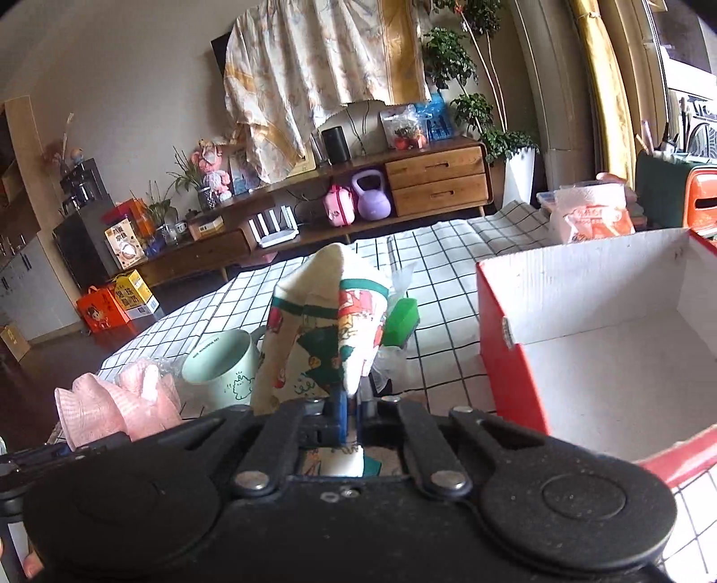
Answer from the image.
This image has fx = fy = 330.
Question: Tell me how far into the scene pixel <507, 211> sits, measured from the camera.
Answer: 601 millimeters.

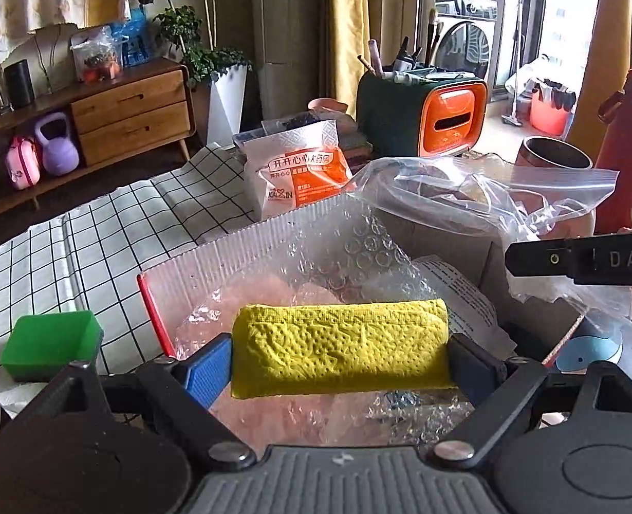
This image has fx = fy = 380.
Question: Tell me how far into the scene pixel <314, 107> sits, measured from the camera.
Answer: 598 millimeters.

